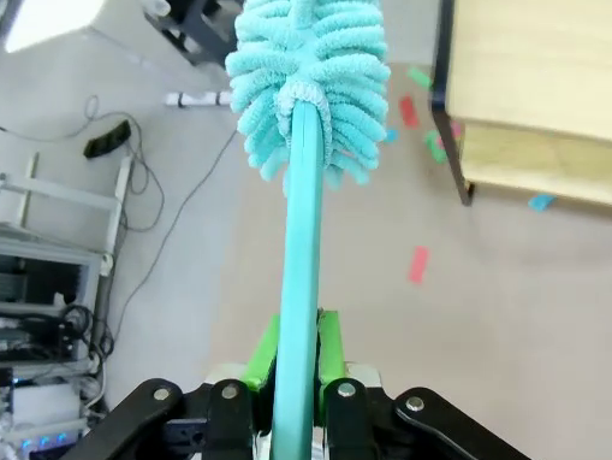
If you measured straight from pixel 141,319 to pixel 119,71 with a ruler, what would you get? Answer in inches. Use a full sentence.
The straight-line distance between pixel 141,319 and pixel 119,71 is 56 inches.

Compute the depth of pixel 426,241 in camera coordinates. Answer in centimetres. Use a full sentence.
From the viewpoint of this photo, pixel 426,241 is 59 centimetres away.

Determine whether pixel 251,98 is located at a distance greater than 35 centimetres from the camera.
No

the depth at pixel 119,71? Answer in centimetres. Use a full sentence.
Pixel 119,71 lies at roughly 226 centimetres from the camera.

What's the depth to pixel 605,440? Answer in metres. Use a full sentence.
Looking through the camera, pixel 605,440 is about 0.45 metres away.

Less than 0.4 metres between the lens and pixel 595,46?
Yes

